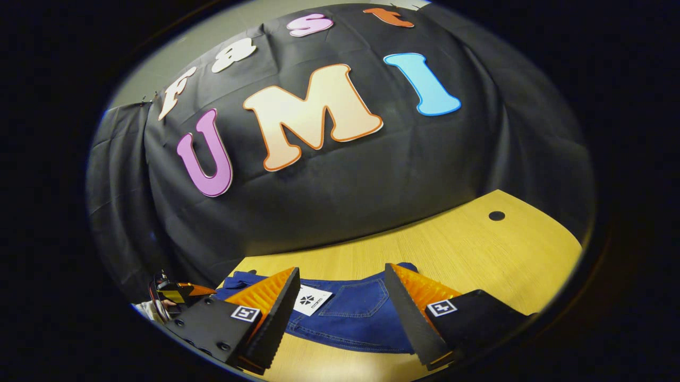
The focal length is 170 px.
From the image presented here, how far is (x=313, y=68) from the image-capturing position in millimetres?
416

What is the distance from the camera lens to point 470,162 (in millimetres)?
449

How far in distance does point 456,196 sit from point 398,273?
1.688 feet

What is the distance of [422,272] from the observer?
0.33 m

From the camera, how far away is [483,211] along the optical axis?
411 millimetres

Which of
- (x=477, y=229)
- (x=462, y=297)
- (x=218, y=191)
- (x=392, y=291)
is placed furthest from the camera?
(x=218, y=191)

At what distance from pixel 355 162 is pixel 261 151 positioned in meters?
0.30

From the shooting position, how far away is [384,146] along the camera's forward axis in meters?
0.47

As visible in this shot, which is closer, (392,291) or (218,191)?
(392,291)

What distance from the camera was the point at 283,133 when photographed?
465 mm

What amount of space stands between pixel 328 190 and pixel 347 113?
0.897ft

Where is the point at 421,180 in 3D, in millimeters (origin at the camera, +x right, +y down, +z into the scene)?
(251, -50, 486)

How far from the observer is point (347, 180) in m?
0.50

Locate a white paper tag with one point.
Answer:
(312, 300)

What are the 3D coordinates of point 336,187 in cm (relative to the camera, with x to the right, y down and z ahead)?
(-1.2, -2.6, 51.2)

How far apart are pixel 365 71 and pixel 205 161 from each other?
661 mm

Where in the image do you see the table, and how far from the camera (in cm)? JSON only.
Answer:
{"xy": [478, 249], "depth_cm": 29.7}

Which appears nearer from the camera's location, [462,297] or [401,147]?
[462,297]

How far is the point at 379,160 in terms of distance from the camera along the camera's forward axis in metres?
0.48
